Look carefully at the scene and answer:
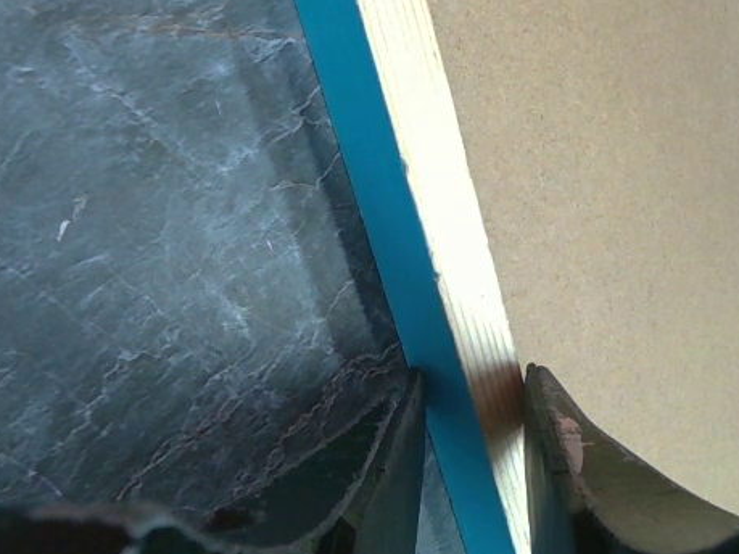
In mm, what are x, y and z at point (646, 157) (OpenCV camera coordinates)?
(73, -32, 175)

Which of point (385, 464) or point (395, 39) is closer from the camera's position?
point (385, 464)

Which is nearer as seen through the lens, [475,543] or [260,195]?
[260,195]

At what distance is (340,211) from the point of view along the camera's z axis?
141 millimetres

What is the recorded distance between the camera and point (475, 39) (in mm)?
145

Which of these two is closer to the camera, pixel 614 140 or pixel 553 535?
pixel 553 535

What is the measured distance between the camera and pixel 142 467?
0.125m

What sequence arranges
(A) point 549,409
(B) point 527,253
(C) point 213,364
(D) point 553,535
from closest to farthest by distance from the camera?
(D) point 553,535
(A) point 549,409
(C) point 213,364
(B) point 527,253

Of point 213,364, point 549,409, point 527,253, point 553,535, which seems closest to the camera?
point 553,535

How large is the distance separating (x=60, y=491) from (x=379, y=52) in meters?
0.090

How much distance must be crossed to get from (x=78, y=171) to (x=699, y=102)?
15.7 centimetres

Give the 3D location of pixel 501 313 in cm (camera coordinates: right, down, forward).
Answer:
(2.7, 0.7, 14.1)

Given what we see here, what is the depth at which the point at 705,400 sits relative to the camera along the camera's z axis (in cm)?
19.6

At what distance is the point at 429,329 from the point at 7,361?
71 mm

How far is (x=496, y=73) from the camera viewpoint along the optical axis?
14.8 cm

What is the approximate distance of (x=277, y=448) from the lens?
0.450ft

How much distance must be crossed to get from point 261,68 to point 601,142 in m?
0.084

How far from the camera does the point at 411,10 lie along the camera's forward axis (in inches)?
4.98

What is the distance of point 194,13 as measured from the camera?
0.410ft

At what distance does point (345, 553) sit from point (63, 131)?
0.084 meters

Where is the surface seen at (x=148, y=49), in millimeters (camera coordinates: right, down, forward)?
(-35, -37, 122)

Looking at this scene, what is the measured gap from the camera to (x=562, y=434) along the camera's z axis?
0.099m

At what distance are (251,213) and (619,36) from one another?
0.335ft
